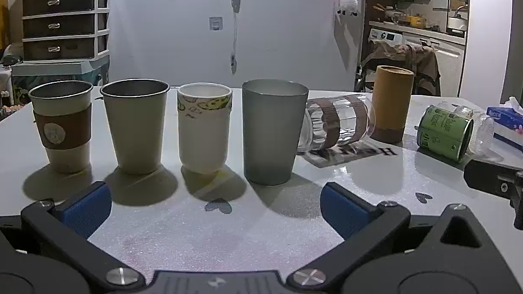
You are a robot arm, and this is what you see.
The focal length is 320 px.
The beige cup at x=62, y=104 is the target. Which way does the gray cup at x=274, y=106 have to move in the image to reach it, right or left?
Left.

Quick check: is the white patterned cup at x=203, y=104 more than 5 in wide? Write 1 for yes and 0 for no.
0

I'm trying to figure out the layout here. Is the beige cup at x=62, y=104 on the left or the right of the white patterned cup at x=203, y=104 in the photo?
Left.

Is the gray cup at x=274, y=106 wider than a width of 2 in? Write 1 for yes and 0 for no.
1

